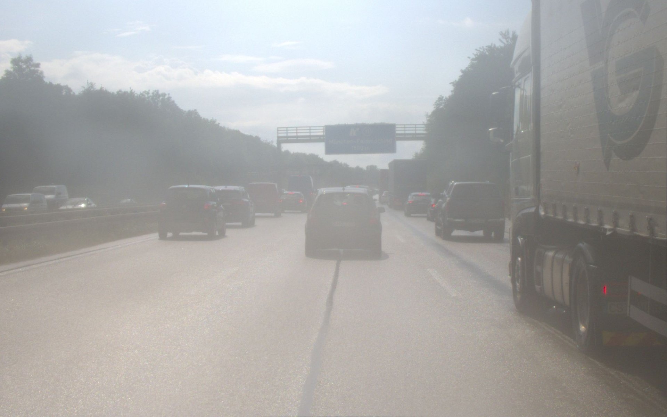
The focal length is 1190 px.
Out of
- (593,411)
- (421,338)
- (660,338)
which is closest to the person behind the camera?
(593,411)

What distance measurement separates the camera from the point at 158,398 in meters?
8.86

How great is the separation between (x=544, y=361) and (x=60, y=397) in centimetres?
439

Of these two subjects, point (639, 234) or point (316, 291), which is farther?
point (316, 291)

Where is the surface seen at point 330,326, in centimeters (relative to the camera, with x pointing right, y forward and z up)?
(-1, 1331, -136)

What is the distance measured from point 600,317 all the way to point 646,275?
1.74 feet

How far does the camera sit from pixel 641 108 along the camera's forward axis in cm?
899

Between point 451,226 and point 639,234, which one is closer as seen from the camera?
point 639,234

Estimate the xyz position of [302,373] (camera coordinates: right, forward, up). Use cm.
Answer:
(-25, 1014, -143)

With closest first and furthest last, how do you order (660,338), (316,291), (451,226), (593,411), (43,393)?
(593,411) → (43,393) → (660,338) → (316,291) → (451,226)

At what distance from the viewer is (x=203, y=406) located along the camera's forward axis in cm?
834

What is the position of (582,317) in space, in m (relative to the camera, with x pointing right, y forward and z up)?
(2.17, 10.27, -0.97)

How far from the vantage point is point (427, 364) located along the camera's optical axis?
1054cm

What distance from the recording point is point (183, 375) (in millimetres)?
9622

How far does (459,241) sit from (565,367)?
997 inches

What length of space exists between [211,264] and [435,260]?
5039 mm

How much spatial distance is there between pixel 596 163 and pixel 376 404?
3.45 metres

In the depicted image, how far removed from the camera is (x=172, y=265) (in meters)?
24.0

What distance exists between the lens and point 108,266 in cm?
2362

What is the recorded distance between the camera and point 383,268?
77.3 feet

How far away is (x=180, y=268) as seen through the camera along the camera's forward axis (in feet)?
74.1

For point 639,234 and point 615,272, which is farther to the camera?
point 615,272

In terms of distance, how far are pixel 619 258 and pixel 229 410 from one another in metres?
3.80
